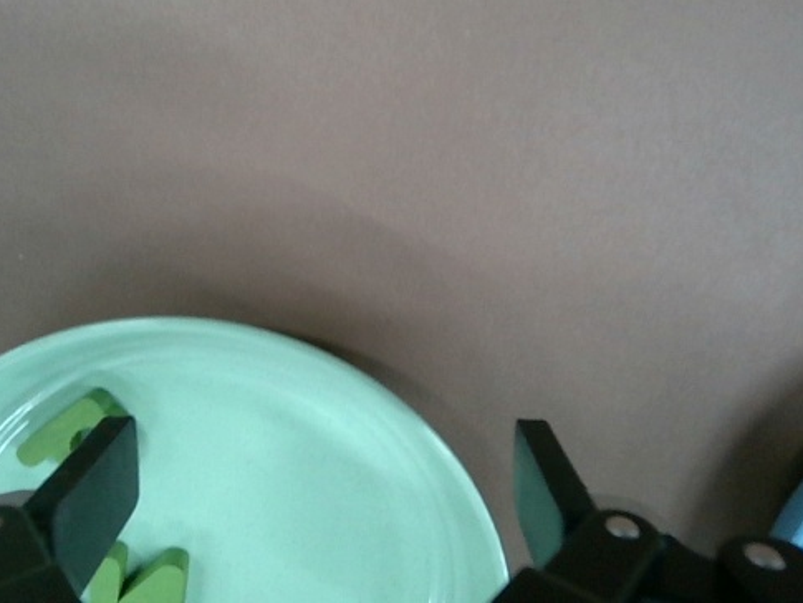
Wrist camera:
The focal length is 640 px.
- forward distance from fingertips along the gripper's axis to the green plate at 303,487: 4 centimeters
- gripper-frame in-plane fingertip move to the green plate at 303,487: left by 1 centimeter, then down by 3 centimeters
